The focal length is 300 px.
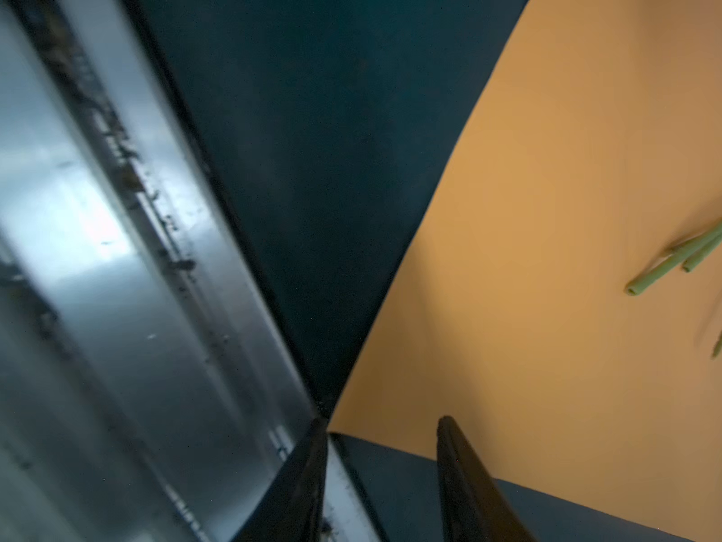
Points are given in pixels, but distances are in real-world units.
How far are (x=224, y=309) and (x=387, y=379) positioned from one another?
6.2 centimetres

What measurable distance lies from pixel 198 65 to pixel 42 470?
4.00 inches

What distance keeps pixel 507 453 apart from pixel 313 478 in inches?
4.43

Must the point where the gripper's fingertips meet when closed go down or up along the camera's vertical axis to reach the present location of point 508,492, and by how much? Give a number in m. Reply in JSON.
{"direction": "down", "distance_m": 0.058}

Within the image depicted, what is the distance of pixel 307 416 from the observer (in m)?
0.102

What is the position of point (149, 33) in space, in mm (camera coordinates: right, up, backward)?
(-52, 54, -75)

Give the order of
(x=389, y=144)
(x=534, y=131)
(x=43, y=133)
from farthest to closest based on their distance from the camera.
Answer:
(x=534, y=131) → (x=389, y=144) → (x=43, y=133)

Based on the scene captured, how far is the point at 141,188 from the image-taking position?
0.254 feet

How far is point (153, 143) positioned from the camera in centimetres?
7.7

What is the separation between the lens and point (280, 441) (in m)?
0.100

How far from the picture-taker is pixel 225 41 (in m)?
0.080

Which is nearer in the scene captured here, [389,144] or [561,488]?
[389,144]

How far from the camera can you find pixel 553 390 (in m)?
0.156

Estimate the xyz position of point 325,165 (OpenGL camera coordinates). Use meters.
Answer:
(-0.011, 0.031, -0.095)

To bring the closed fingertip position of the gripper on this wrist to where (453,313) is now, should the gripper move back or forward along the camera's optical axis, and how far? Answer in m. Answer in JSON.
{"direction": "forward", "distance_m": 0.028}

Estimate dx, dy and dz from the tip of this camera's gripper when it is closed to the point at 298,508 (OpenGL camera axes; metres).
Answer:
(-0.018, -0.004, 0.022)

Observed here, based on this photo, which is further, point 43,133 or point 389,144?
point 389,144

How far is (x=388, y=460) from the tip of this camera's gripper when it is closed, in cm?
3.3

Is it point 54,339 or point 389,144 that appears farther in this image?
point 389,144

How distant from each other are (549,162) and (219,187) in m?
0.138

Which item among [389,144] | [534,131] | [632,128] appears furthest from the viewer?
[632,128]

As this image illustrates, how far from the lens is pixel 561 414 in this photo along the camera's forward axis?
0.162 meters

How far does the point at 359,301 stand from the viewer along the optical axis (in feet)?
0.346

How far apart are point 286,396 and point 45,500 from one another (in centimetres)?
5.9

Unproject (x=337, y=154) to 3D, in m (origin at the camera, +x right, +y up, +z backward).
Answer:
(-0.007, 0.035, -0.095)

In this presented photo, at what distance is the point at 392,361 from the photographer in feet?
0.374

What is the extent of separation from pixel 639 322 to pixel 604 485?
10.0cm
